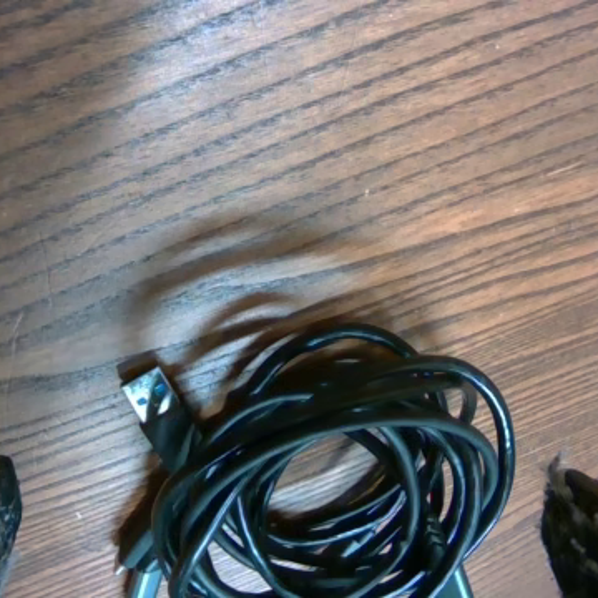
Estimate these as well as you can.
1. Should I tell a person facing the camera to turn to their left from the silver plug seen at [147, 394] to find the coil seen at [336, 474]?
yes
2. If the image is cropped to the columns between its left edge and the silver plug seen at [147, 394]'s center, is the coil seen at [336, 474]'s center inside the crop?
no
